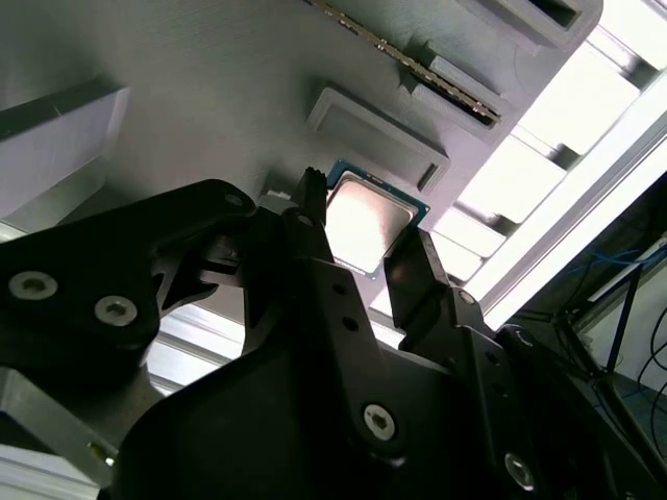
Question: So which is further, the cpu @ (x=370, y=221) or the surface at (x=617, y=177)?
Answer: The surface at (x=617, y=177).

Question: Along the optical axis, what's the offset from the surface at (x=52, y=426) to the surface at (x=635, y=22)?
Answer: 8.9 centimeters.

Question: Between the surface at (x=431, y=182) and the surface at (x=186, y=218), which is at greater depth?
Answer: The surface at (x=431, y=182).

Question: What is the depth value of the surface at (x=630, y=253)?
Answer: 113.9 centimeters.

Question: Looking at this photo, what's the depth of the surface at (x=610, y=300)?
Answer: 112.5 centimeters.

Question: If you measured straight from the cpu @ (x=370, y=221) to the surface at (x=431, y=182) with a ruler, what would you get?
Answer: 3.6 centimeters.

